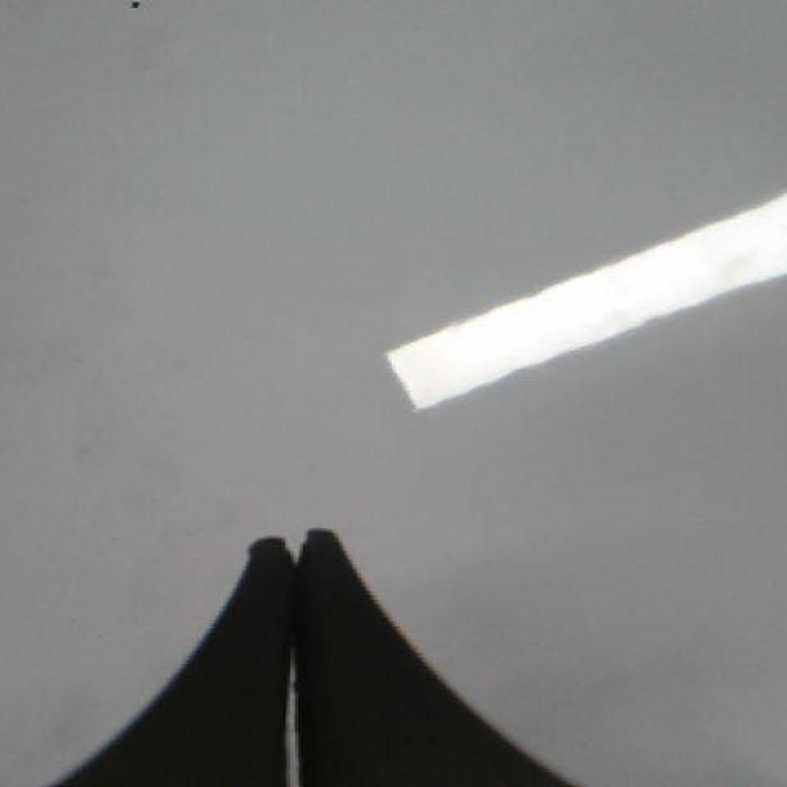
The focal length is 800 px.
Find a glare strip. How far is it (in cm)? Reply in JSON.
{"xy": [609, 295], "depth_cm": 26.5}
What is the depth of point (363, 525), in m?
0.273
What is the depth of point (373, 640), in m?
0.084
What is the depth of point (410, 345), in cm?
28.9
